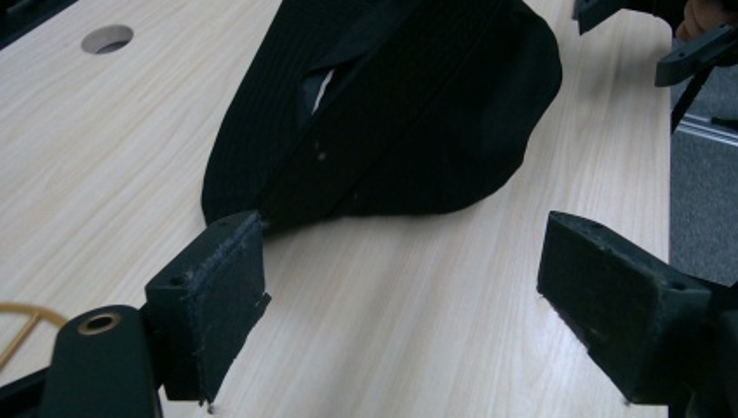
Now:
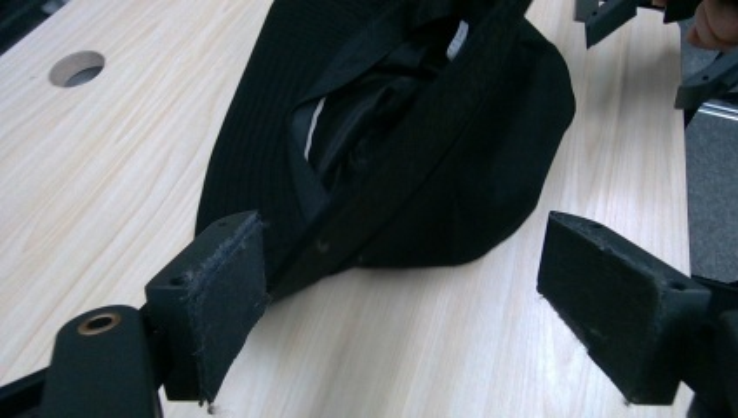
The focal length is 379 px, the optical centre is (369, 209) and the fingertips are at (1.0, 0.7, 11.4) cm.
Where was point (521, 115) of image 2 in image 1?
[511, 79]
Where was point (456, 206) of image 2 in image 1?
[446, 152]
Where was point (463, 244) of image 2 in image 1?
[452, 189]
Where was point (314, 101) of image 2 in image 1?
[323, 71]
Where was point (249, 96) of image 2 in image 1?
[264, 66]
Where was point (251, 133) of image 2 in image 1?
[264, 97]
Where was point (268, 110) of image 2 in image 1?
[281, 79]
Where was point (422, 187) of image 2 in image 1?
[414, 127]
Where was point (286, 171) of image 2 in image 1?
[293, 128]
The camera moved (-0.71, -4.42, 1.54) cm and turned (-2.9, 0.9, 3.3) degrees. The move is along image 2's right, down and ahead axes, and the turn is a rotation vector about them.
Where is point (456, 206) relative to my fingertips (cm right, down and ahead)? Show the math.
In image 1: (446, 152)
Lens distortion: small
Without the rotation = (446, 152) rotated by (2.9, -0.9, -3.3) degrees = (437, 128)
Shift in y = 128 - 206 = -78 px
Pixels from centre = 128 - 209 = -81 px
Depth = (focal length · move down - pixels from centre · move ahead) / shift = (379 · (-4.42) - (-81) · 1.54) / (-78) = (-1675.18 - (-124.74)) / (-78) = -1550.44 / (-78) = 19.9 cm
Right of the camera = (x - centre x) · depth / focal length = (456 - 369) · 19.9 / 379 = 4.6 cm
Down from the camera = (y - centre y) · depth / focal length = (206 - 209) · 19.9 / 379 = -0.2 cm
From the fingertips = (right, down, depth) - fingertips = (4.6, -0.2, 19.9) - (1.0, 0.7, 11.4) = (3.6, -0.9, 8.5) cm
Is that point where the fingertips would close? no
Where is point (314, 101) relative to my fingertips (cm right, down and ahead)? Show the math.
In image 1: (323, 71)
Lens distortion: small
Without the rotation = (323, 71) rotated by (2.9, -0.9, -3.3) degrees = (307, 52)
Shift in y = 52 - 101 = -49 px
Pixels from centre = 52 - 209 = -157 px
Depth = (focal length · move down - pixels from centre · move ahead) / shift = (379 · (-4.42) - (-157) · 1.54) / (-49) = (-1675.18 - (-241.78)) / (-49) = -1433.4 / (-49) = 29.3 cm
Right of the camera = (x - centre x) · depth / focal length = (314 - 369) · 29.3 / 379 = -4.3 cm
Down from the camera = (y - centre y) · depth / focal length = (101 - 209) · 29.3 / 379 = -8.3 cm
From the fingertips = (right, down, depth) - fingertips = (-4.3, -8.3, 29.3) - (1.0, 0.7, 11.4) = (-5.3, -9.0, 17.9) cm
Is that point where the fingertips would close? no
